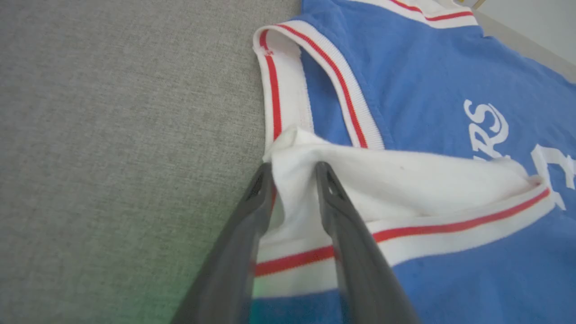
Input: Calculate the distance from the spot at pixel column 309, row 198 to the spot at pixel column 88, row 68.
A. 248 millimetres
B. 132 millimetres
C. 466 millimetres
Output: B
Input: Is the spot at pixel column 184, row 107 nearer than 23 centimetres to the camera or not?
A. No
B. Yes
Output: B
